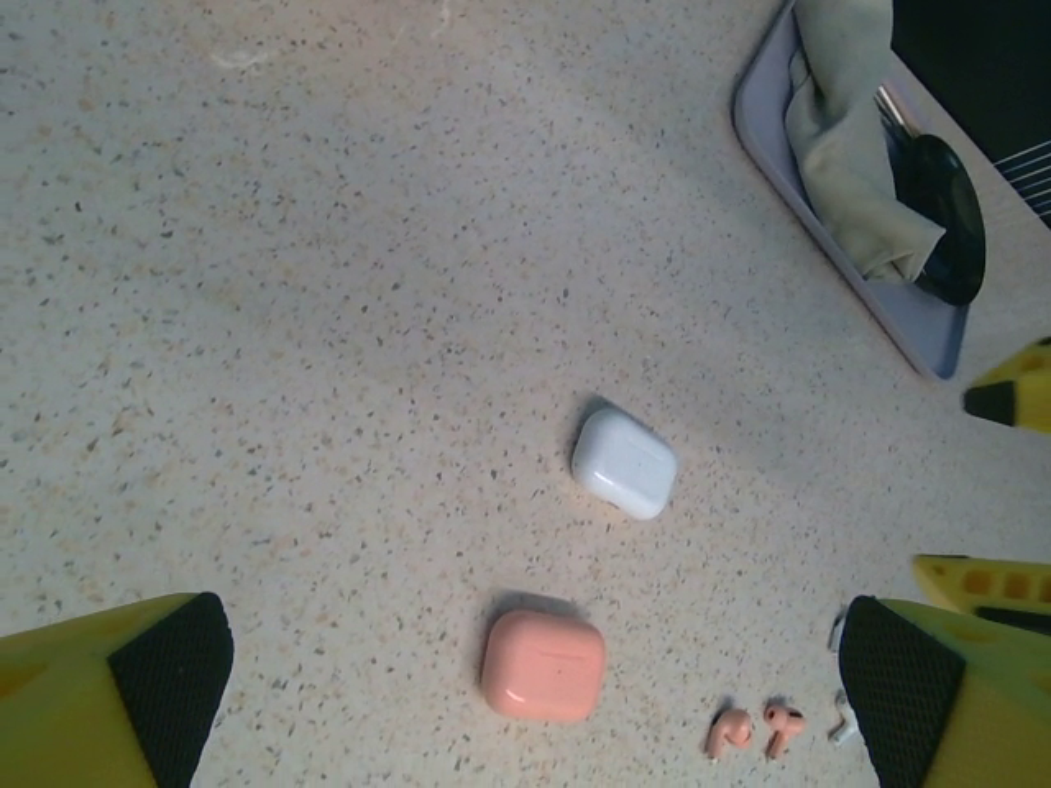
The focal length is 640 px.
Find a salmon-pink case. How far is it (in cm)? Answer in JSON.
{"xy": [542, 665], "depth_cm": 27.6}
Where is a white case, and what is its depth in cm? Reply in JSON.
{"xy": [623, 463], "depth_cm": 31.6}
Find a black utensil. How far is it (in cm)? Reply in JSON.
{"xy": [948, 197], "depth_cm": 56.4}
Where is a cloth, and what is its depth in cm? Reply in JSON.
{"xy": [841, 132], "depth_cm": 44.7}
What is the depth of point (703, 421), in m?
0.382
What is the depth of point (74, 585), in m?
0.210
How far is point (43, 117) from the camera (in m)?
0.224
